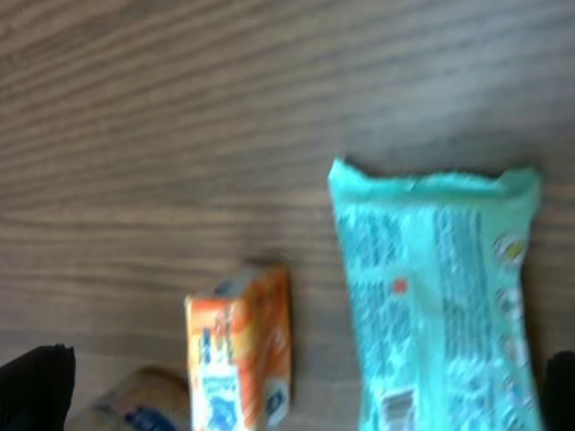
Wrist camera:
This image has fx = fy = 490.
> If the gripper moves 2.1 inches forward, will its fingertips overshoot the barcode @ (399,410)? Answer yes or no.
No
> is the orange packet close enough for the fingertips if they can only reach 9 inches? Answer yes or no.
Yes
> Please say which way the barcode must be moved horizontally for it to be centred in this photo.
left
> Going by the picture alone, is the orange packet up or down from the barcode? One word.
up
